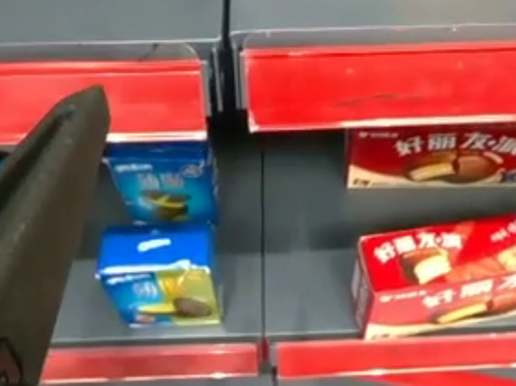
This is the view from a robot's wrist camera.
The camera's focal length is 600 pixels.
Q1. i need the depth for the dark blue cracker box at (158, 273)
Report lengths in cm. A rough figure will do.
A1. Approximately 47cm

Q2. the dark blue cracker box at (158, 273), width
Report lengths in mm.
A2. Approximately 92mm

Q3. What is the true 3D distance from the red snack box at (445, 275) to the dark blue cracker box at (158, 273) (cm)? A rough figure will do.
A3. Approximately 23cm

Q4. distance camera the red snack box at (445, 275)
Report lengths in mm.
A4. Approximately 480mm

